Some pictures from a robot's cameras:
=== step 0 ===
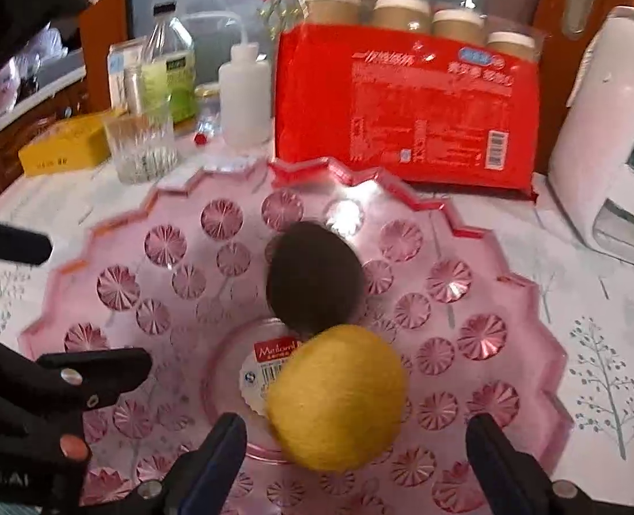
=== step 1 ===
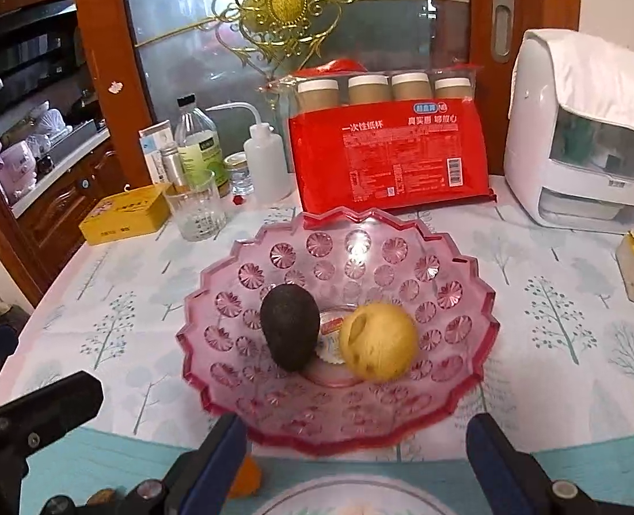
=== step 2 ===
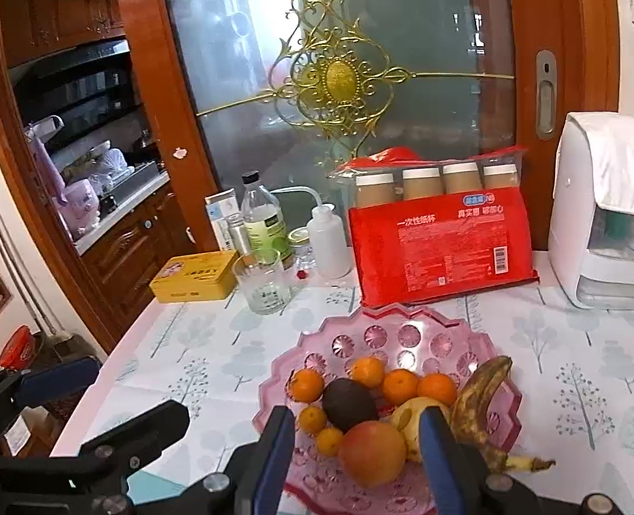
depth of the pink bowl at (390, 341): Approximately 42.9cm
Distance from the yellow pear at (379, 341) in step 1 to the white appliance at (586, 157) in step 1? Approximately 38.9cm
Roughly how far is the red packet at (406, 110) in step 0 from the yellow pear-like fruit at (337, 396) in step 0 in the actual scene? Approximately 26.8cm
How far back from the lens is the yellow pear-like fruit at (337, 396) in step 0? Approximately 12.4cm
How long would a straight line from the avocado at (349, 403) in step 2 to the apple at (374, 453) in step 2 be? Approximately 7.7cm
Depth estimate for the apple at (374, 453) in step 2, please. Approximately 27.0cm
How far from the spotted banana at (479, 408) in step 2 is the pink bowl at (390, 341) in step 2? Approximately 16.3cm
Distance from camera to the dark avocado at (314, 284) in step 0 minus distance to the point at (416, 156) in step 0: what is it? Approximately -11.7cm
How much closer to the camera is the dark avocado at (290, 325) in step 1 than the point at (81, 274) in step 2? 84.6cm
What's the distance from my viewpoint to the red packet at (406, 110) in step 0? Approximately 29.9cm
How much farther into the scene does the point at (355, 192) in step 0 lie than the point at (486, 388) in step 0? Approximately 9.1cm
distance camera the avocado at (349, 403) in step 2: Approximately 34.4cm
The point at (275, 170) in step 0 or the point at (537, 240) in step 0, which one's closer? The point at (275, 170) in step 0
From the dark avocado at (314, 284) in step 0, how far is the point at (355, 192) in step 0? Approximately 8.0cm
